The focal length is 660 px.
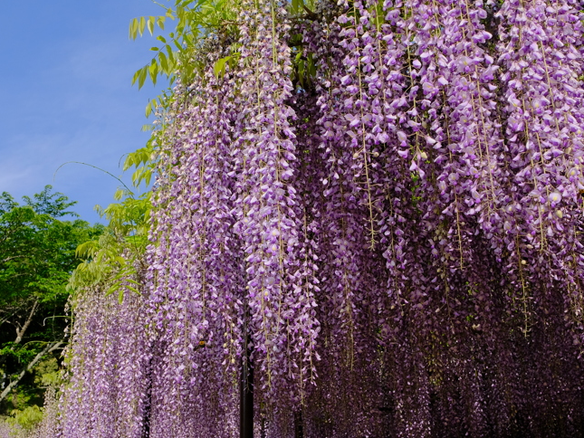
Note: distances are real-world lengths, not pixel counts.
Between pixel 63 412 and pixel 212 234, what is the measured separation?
5.93 metres

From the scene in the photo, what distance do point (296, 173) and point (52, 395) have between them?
9.23 metres

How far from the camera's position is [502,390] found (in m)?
4.60

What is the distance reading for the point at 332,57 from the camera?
12.0 feet

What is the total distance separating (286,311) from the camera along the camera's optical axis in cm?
345

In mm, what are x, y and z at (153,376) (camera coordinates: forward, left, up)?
(6790, 1422, -1607)

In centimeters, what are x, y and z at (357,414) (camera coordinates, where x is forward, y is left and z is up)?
(444, -43, -129)

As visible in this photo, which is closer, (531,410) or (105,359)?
(531,410)

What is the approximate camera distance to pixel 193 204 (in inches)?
161

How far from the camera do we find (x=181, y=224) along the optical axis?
4.17m

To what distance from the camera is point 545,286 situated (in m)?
3.36

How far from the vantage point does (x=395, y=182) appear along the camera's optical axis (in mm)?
3459

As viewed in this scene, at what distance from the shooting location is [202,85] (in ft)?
13.6

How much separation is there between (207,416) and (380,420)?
5.36 ft

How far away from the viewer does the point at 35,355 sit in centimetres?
2037

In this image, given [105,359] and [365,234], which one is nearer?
[365,234]

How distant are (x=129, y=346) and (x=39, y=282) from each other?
14595 mm

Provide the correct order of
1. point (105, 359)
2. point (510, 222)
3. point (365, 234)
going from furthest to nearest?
point (105, 359) > point (365, 234) > point (510, 222)

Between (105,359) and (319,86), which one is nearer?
(319,86)

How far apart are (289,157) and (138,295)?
3.34 meters

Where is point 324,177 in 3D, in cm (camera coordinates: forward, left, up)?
(373, -18, 23)

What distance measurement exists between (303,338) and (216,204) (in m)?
1.01

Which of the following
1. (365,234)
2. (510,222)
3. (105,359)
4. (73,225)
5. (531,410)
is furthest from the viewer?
(73,225)
